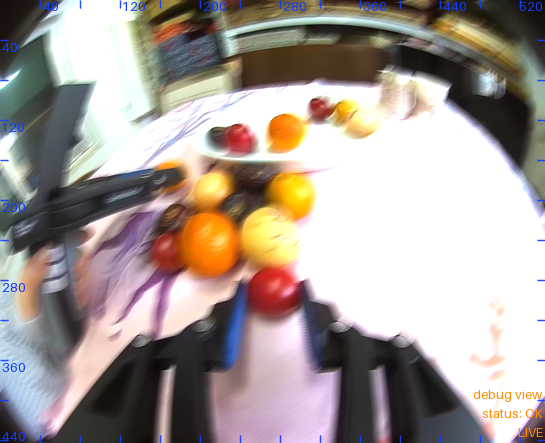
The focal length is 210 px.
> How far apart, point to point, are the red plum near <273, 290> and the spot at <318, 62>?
approx. 1.173 metres
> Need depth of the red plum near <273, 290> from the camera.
approx. 0.108 metres
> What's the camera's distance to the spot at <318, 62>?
approx. 0.806 metres
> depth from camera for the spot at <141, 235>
approx. 0.193 metres
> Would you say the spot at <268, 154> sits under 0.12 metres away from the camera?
nope
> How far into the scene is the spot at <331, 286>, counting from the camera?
approx. 0.129 metres
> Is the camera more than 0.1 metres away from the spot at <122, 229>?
yep
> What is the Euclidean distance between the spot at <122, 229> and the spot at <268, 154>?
approx. 0.198 metres
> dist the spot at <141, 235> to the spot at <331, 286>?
approx. 0.192 metres
